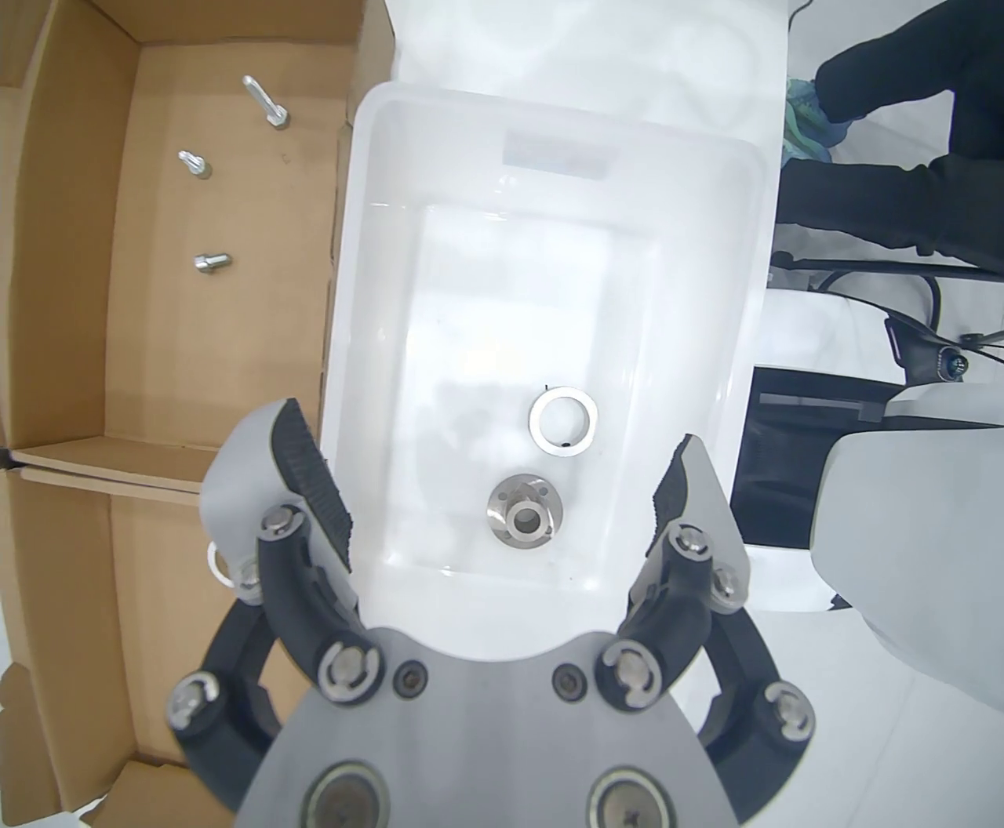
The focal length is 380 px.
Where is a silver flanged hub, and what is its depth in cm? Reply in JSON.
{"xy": [524, 504], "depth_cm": 26.0}
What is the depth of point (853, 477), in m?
0.299
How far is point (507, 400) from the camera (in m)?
0.277
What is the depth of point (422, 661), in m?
0.061
